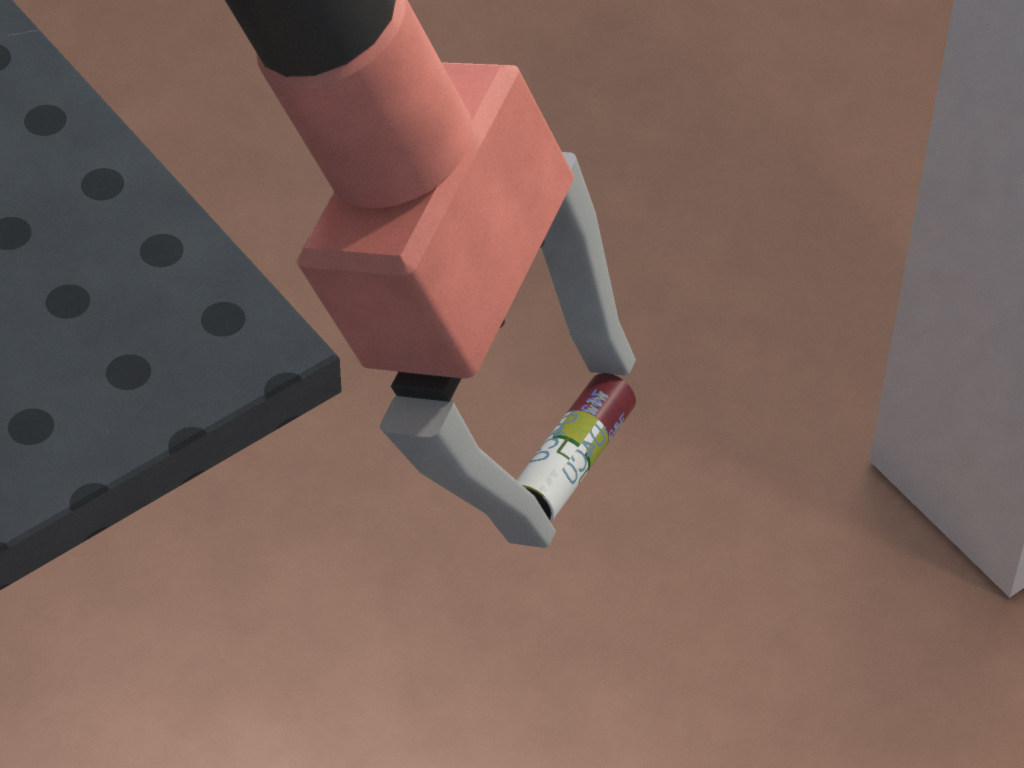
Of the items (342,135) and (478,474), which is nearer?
(342,135)

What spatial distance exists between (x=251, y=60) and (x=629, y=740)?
31.51 inches

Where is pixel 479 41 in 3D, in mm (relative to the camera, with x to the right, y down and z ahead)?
(-30, -321, 2747)

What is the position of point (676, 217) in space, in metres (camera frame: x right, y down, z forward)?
(0.147, -0.149, 2.617)

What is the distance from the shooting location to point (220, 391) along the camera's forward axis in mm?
1335

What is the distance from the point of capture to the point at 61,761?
2.271 meters

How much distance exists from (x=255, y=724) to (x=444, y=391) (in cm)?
139.6

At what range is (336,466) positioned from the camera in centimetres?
244.6

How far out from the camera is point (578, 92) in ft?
8.887

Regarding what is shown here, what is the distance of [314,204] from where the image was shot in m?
2.622

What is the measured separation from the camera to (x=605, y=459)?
2454 millimetres

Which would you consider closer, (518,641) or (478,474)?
(478,474)

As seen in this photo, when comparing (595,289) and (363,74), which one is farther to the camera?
(595,289)

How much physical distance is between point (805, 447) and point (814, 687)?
0.773ft

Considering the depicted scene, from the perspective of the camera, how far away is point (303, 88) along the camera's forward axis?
0.868 meters

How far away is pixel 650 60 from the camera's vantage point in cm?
273.5

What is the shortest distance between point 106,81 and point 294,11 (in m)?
1.898
